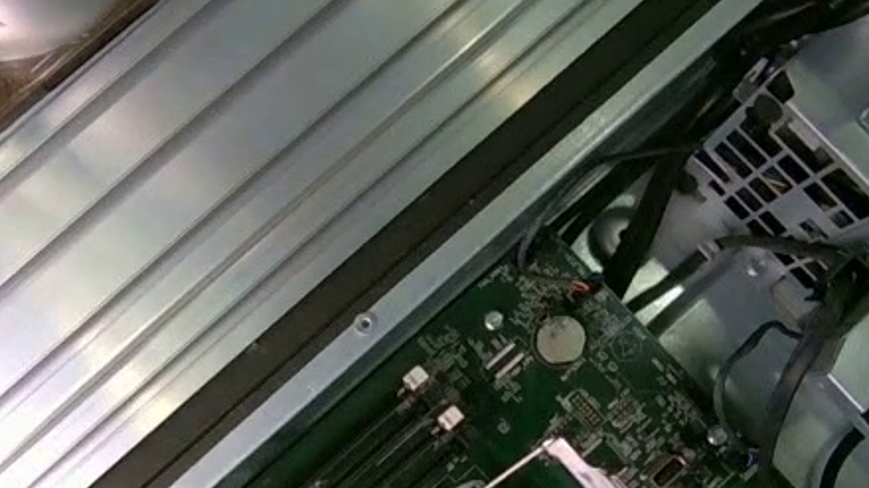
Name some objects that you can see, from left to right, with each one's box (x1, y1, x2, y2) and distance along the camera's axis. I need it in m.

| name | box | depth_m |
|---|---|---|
| black cable | [602, 150, 691, 296] | 0.334 |
| black cable | [626, 235, 849, 312] | 0.283 |

